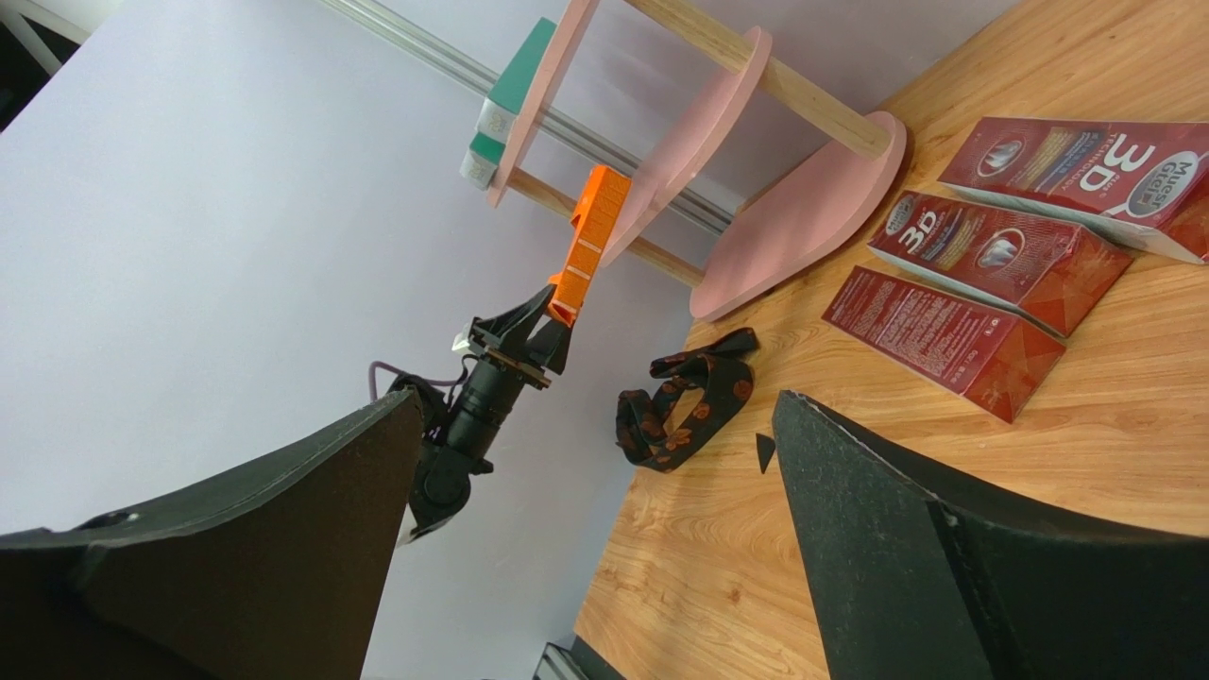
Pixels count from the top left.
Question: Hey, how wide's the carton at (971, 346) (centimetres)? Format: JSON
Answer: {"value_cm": 5.5}

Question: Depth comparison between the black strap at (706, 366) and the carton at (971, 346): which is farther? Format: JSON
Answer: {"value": "black strap"}

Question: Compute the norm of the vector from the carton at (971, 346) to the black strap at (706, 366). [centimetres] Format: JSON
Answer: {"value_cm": 37.6}

